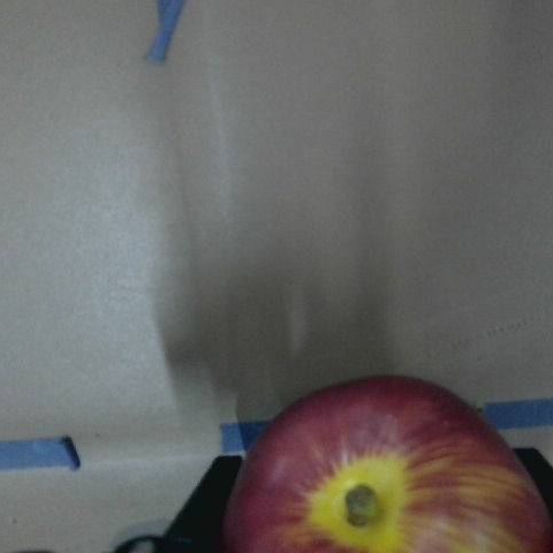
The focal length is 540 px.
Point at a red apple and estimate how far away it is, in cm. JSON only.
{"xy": [380, 463], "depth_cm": 12.0}
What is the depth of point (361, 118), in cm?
11.9
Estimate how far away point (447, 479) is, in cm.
11.5
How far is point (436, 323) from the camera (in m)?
0.14
